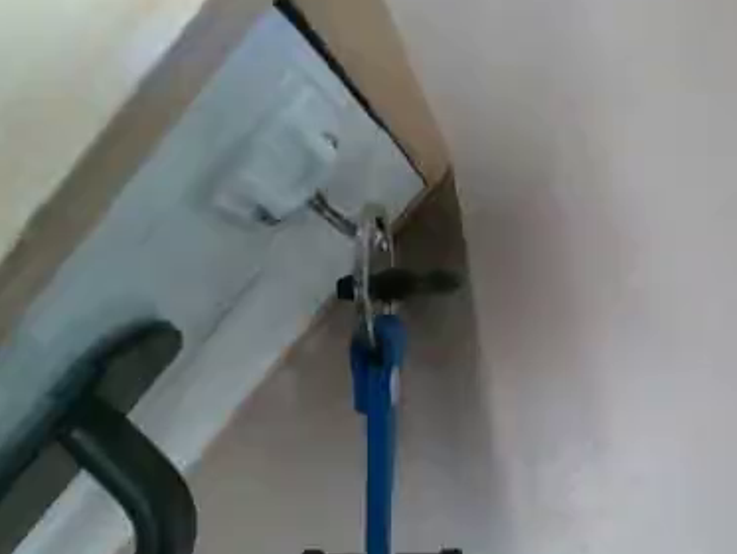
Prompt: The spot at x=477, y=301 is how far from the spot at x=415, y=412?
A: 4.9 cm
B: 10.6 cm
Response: A

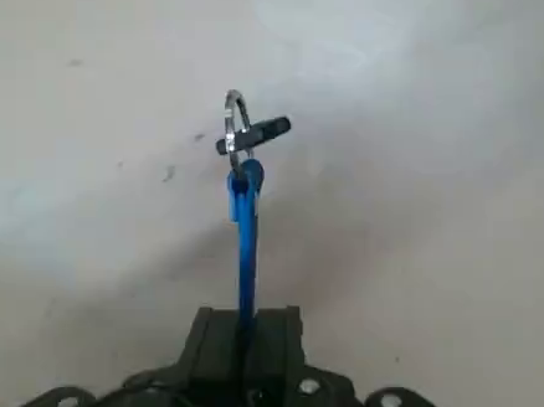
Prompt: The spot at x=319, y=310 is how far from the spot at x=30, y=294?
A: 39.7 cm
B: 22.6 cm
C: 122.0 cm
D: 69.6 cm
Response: B

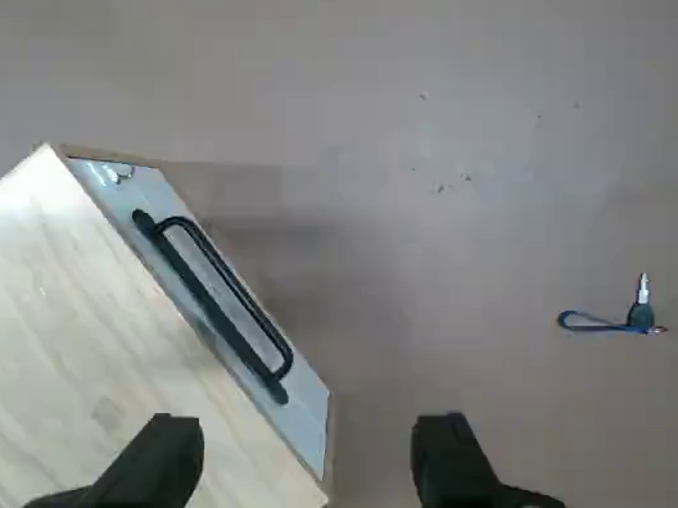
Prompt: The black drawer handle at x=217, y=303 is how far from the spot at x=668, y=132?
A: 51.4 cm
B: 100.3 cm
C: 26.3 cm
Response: A

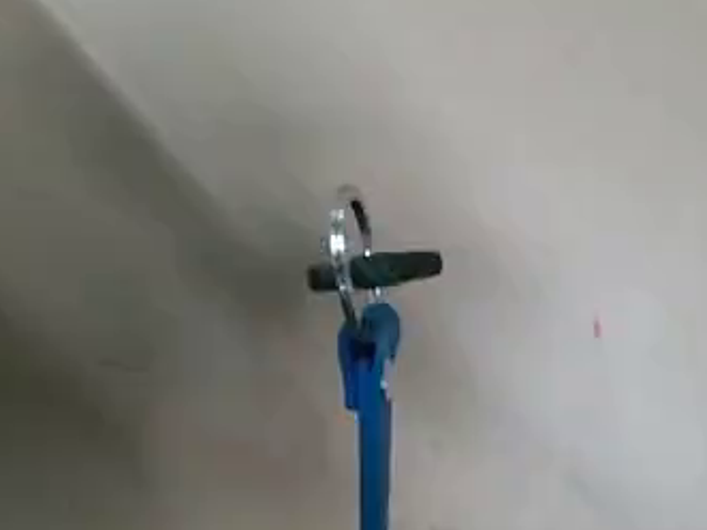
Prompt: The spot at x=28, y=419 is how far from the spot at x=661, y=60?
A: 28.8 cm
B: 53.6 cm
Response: A

